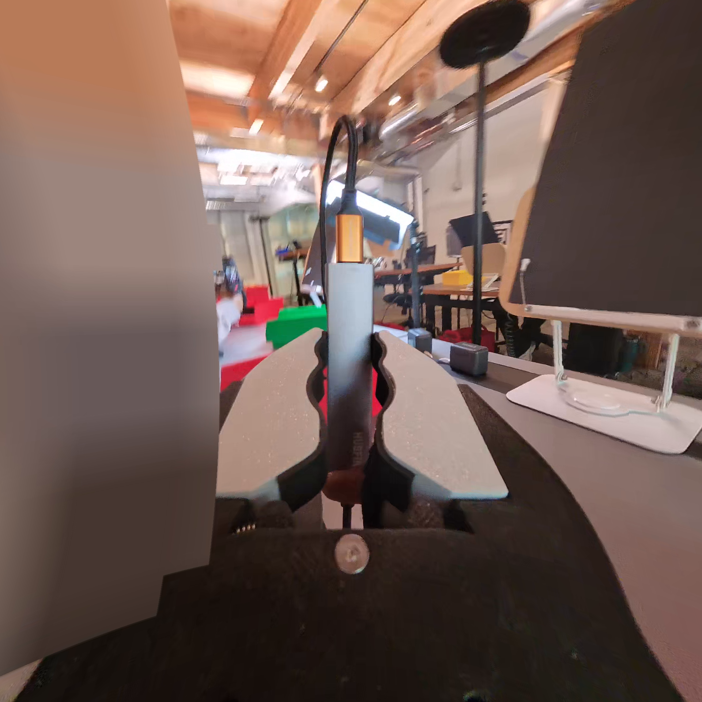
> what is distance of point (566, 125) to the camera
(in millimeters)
481 millimeters
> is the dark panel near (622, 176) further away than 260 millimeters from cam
Yes
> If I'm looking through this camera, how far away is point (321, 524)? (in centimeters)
30.0 centimeters
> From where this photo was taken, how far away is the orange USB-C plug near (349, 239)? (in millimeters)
126 millimeters
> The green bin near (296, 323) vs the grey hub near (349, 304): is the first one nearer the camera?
No
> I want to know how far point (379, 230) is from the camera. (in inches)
35.1 inches
